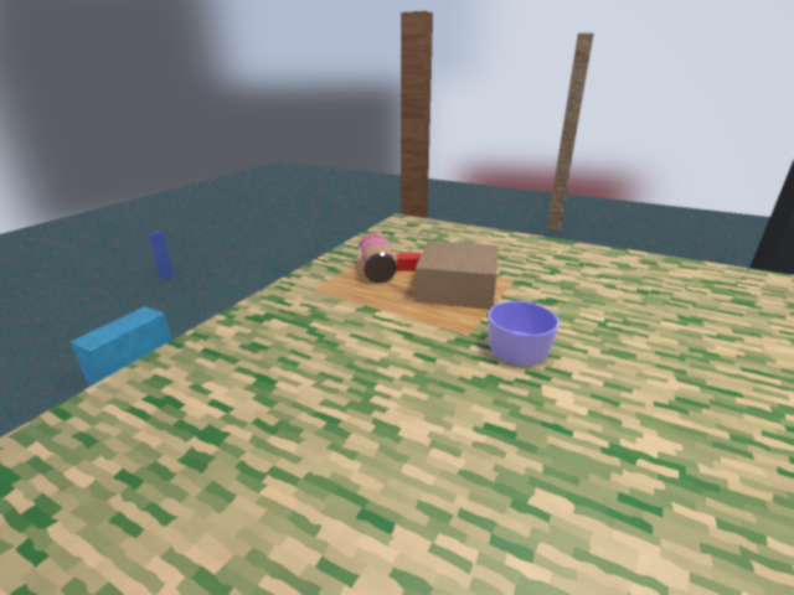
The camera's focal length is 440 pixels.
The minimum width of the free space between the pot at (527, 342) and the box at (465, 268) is 0.071 metres.
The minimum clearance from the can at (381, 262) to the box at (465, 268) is 0.051 metres.
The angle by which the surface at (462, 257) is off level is 0 deg.
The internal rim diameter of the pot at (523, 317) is 0.097 metres.
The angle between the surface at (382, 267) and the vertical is 0 deg.
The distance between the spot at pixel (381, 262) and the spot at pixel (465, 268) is 0.174 metres.
